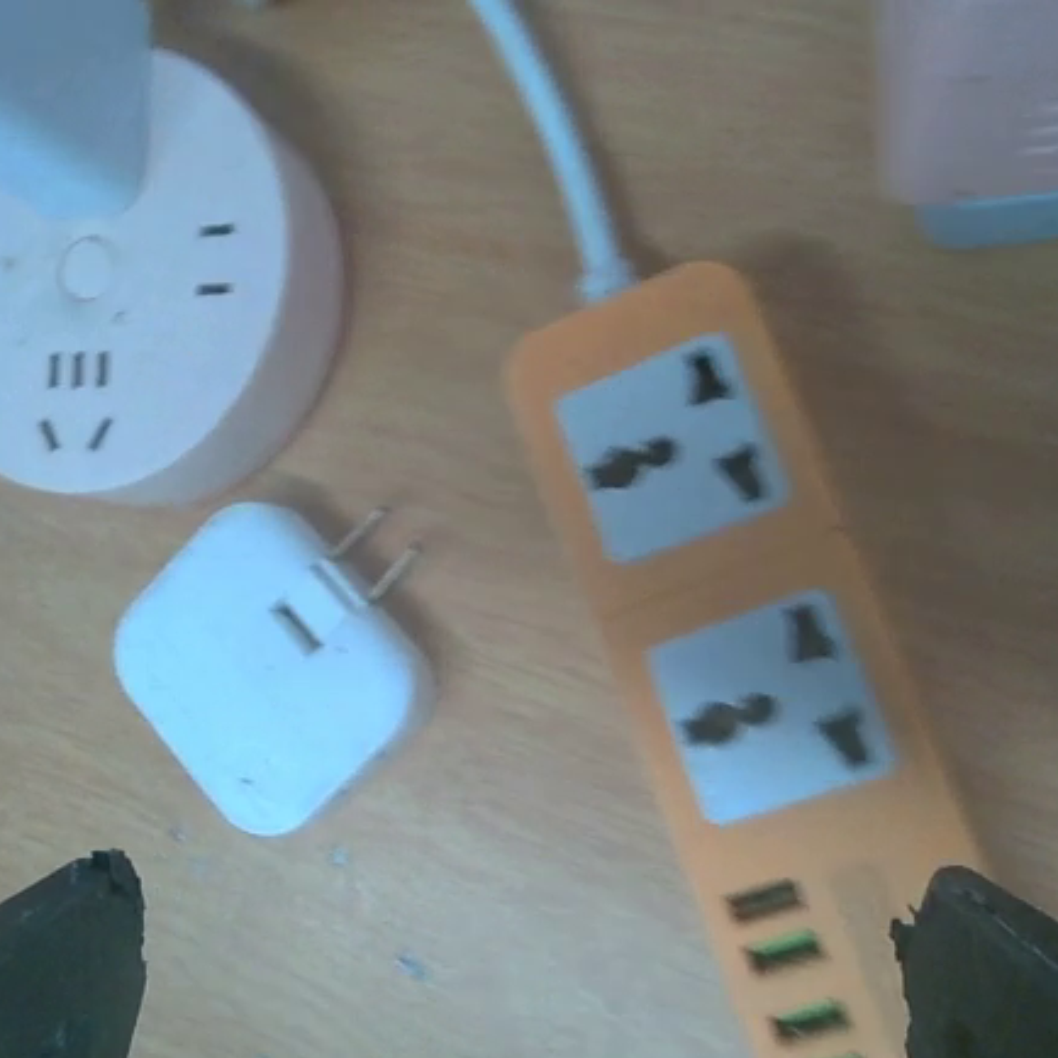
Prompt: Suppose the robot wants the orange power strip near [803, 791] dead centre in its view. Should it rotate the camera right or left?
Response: Right

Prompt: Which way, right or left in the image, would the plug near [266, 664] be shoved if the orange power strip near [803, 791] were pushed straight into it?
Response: Left

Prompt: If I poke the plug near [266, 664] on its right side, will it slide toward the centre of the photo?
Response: No

